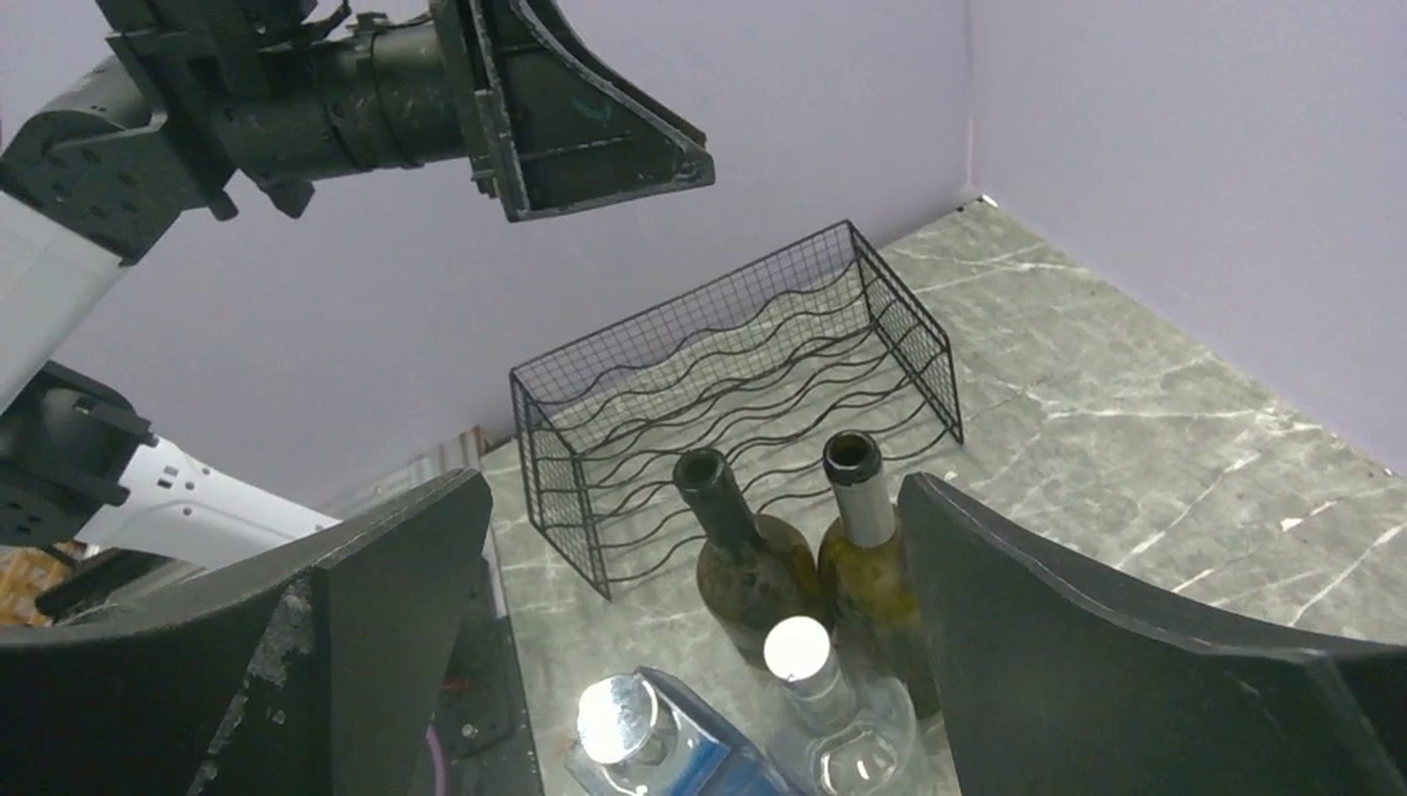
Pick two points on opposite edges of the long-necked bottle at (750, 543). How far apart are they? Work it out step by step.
Real size ≈ 6.2 cm
Edge pixels: (697, 579), (783, 522)
Size in pixels = √((783 - 697)² + (579 - 522)²) = 103 px
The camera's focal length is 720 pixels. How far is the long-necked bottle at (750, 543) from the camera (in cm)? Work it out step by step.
Depth = focal length × real size / size in pixels = 720 × 6.2 / 103 = 43.3 cm
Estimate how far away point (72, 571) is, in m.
0.939
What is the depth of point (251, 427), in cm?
78.4
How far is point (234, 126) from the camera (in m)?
0.295
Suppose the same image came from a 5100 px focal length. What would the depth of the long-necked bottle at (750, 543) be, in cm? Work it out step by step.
Depth = focal length × real size / size in pixels = 5100 × 6.2 / 103 = 307.0 cm
